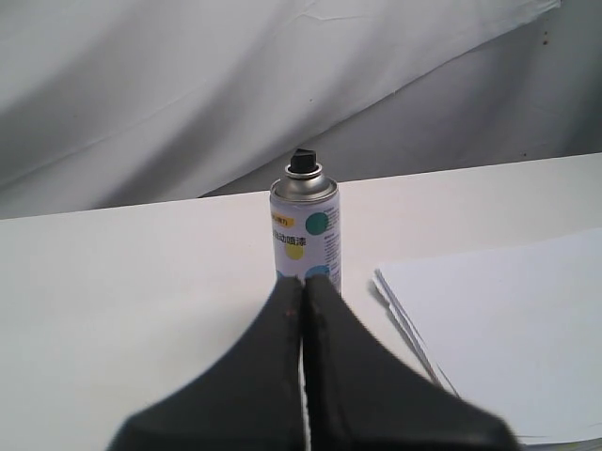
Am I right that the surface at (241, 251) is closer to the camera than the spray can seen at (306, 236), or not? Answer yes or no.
no
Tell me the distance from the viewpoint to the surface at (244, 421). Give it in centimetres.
roughly 6.0 cm
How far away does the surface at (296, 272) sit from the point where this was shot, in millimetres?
roughly 402 mm
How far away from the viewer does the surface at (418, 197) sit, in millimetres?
roughly 654 mm
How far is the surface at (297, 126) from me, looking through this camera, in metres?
roughly 0.945 m
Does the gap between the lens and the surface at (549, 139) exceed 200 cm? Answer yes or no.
no
